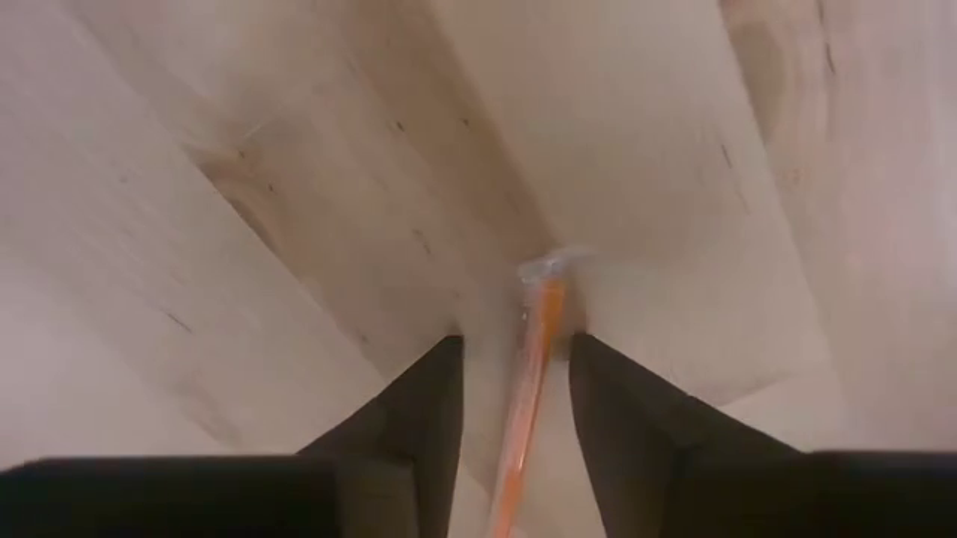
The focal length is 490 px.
In the end effector's frame, what displacement reaches the orange utensil near (527, 380)? Report lengths in mm.
-> Right: 2 mm, down: 8 mm, forward: 2 mm
